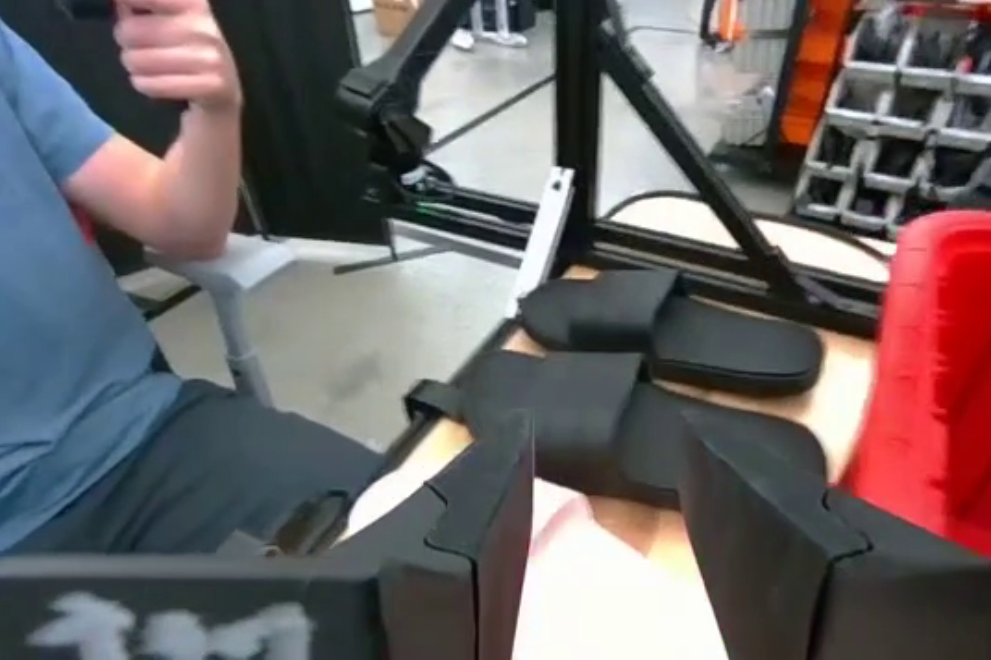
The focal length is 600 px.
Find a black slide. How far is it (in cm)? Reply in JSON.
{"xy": [729, 352], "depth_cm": 48.2}
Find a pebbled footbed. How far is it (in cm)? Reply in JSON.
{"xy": [498, 381], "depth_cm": 46.5}
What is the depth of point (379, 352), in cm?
183.0
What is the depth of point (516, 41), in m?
4.522
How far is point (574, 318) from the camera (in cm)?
50.8
